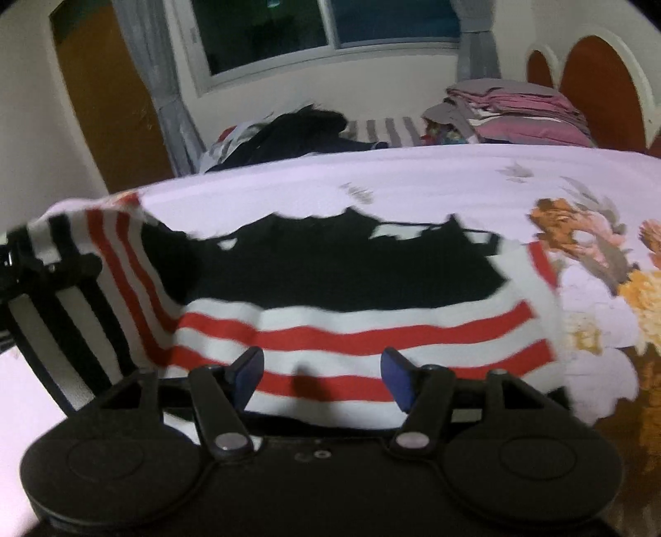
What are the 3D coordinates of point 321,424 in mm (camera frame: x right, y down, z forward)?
(-1, 83, 165)

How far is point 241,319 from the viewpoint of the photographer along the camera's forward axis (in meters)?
0.228

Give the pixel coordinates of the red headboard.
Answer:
[598,83]

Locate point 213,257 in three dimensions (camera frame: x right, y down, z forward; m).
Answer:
(-0.118, -0.024, 0.318)

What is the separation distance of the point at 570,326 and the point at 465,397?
6.89 inches

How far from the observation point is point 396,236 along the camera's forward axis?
28.4cm

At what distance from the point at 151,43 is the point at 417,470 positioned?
6.961 feet

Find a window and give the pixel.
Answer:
(330, 24)

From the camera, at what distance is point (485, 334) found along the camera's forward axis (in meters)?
0.181

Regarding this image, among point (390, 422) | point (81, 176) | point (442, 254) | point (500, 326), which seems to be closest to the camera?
point (390, 422)

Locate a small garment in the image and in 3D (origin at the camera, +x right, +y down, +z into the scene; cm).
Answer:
(330,298), at (0.6, 1.4, 23.9)

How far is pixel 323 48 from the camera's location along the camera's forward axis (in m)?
1.387

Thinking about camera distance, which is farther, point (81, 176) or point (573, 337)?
point (81, 176)

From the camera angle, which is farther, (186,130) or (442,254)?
(186,130)

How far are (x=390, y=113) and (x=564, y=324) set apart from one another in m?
1.715

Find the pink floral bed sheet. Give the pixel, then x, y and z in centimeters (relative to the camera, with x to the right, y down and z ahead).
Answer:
[413,181], at (11.4, -12.4, 36.5)

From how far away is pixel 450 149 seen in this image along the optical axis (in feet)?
1.370

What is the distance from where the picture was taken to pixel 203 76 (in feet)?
4.990

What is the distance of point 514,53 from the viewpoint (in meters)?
1.113

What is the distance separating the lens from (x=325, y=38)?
4.449 ft

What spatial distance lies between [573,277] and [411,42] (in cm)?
174.0
